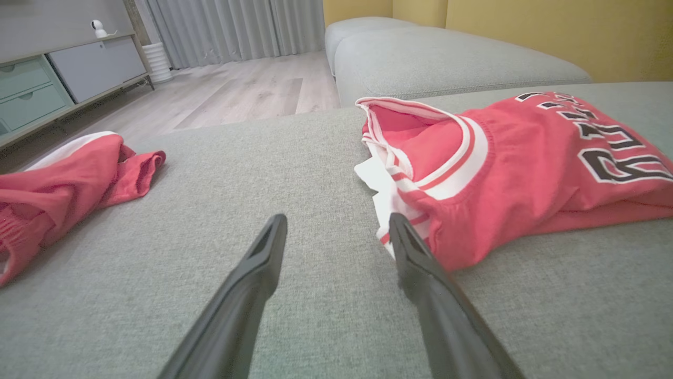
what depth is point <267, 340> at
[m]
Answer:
0.129
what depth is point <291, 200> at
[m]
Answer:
0.206
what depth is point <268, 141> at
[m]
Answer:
0.300
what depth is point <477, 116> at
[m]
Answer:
0.201
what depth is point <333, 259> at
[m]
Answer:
0.159
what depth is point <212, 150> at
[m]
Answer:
0.303
